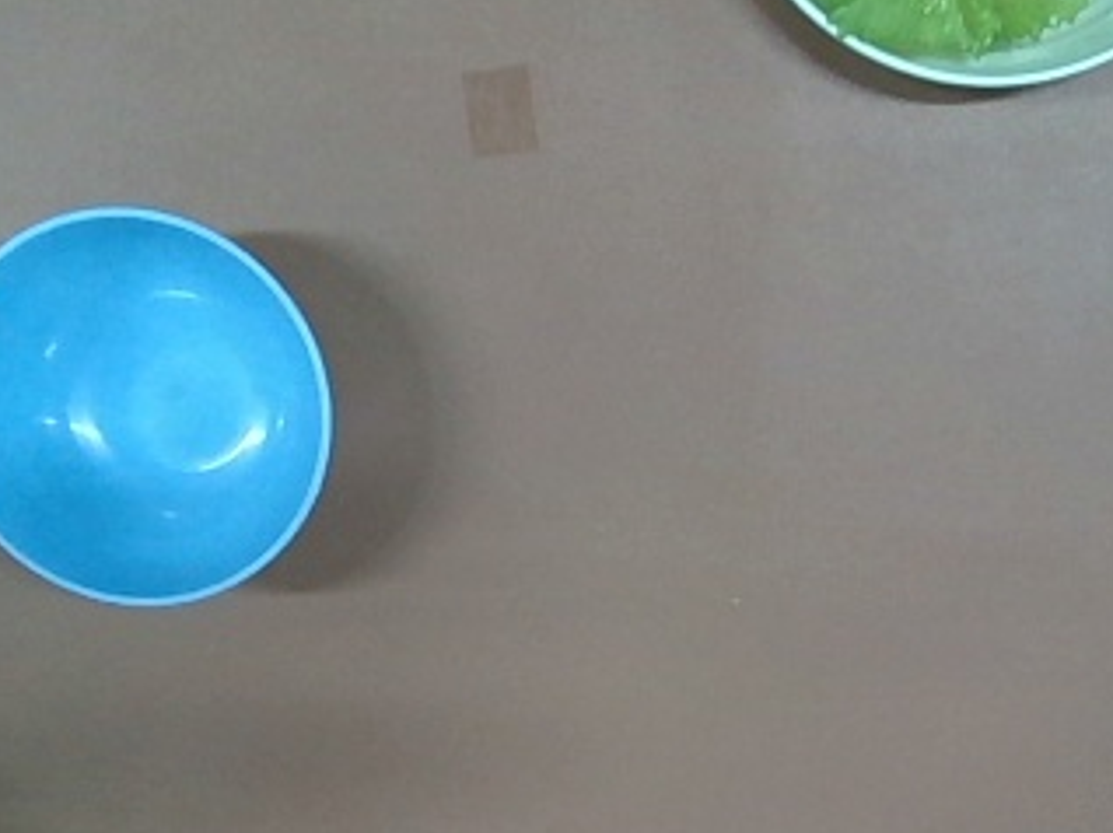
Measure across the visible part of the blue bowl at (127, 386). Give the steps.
Actual size ≈ 13.3 cm
Opposite edges: (133, 211), (133, 603)
Size in the image = 603 − 211 = 392 px
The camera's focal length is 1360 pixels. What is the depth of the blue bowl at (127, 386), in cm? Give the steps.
Distance from the camera = focal length × actual size / size in the image = 1360 × 13.3 / 392 = 46.1 cm
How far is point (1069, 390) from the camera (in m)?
0.513
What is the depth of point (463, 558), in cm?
52.7
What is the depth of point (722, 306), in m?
0.505
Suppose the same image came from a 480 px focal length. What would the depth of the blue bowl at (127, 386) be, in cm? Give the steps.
Distance from the camera = focal length × actual size / size in the image = 480 × 13.3 / 392 = 16.3 cm
